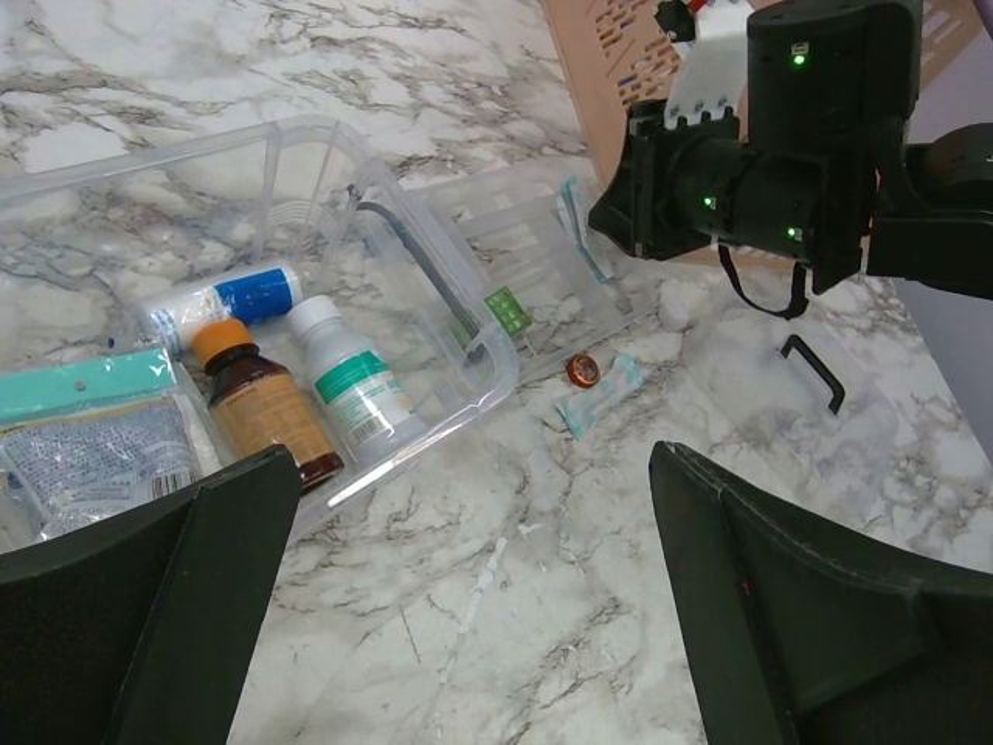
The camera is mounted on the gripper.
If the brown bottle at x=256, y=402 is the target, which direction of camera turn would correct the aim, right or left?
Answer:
left
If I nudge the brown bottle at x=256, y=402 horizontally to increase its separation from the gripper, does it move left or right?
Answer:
left
